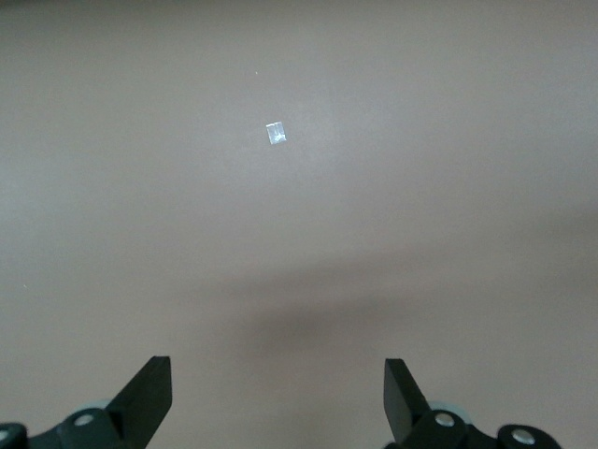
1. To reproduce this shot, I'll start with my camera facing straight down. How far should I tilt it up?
7 deg.
